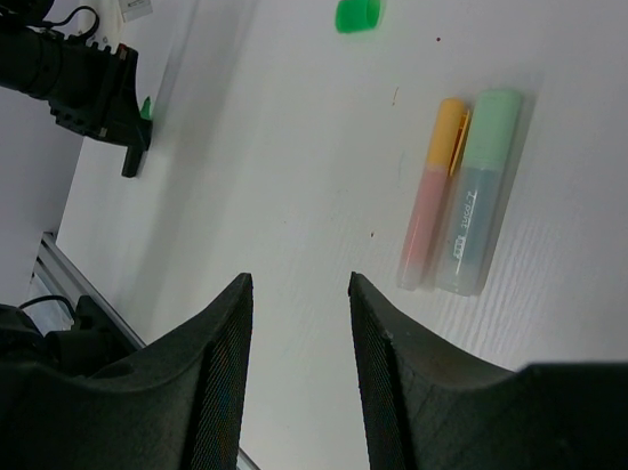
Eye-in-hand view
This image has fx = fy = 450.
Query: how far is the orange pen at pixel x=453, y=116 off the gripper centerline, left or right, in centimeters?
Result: Should be 9.0 cm right.
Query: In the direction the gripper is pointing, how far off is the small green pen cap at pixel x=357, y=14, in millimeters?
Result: The small green pen cap at pixel x=357, y=14: 250 mm.
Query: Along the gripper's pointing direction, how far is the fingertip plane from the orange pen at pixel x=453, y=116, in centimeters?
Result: About 13.6 cm.
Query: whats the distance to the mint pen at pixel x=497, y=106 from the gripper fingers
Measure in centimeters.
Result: Something like 17.0 cm.
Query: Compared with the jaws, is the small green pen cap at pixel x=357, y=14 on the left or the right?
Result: I'd say right.
